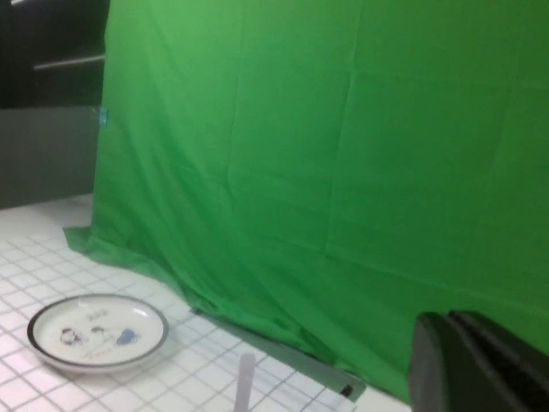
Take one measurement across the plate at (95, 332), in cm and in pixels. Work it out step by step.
Real size ≈ 18.4 cm
Edge pixels: (27, 333), (167, 333)
Apparent size = 167 − 27 = 140 px
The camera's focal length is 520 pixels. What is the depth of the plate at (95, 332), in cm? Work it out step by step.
Distance from the camera = focal length × real size / apparent size = 520 × 18.4 / 140 = 68.3 cm
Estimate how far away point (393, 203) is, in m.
0.693
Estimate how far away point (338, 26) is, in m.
0.699
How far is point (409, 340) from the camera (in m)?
0.708
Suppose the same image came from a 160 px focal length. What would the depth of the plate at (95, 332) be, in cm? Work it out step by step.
Distance from the camera = focal length × real size / apparent size = 160 × 18.4 / 140 = 21.0 cm
